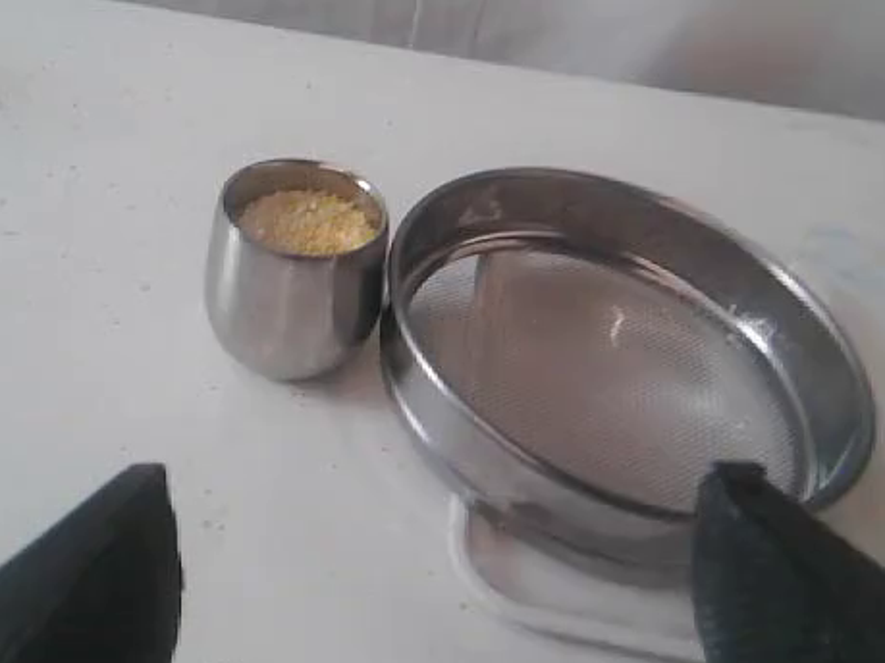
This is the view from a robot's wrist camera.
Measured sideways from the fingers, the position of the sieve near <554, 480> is 4.2 cm right.
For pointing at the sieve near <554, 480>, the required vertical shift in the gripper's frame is down.
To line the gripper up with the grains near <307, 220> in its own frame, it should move 5.2 cm left and 4.7 cm down.
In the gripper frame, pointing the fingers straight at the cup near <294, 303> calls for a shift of 5.4 cm left and 6.8 cm down.
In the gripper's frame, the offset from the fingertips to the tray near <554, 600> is 4.5 cm right, 16.0 cm down and 18.3 cm forward.
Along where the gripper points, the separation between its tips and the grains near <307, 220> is 28.6 cm.
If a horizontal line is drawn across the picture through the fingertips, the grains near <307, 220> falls above it.
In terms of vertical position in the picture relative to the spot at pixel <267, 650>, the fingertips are further up.
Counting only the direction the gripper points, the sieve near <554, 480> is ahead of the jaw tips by 18.0 cm.
